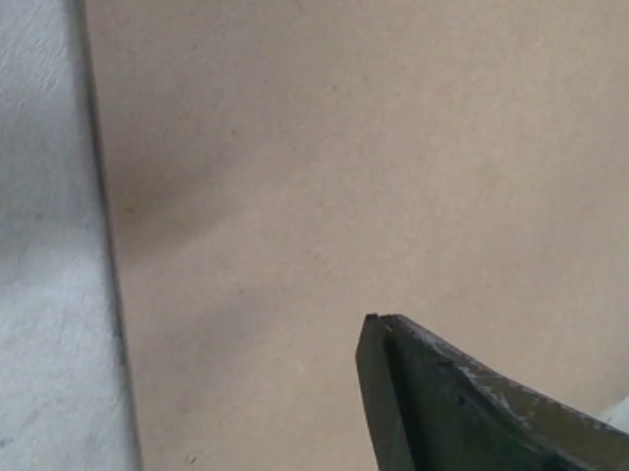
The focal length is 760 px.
> Could you figure out which of pixel x=34, y=168 and pixel x=327, y=390 is farther away?
Pixel x=327, y=390.
> What's the distance to pixel x=207, y=309 from the camera position?
About 18.5 cm.
> Please estimate how far pixel x=34, y=168 lies from pixel x=462, y=288.
About 15.5 cm.
> Depth to pixel x=50, y=170, please.
About 14.4 cm.
> Distance, pixel x=50, y=170 to pixel x=327, y=390?
About 11.8 cm.
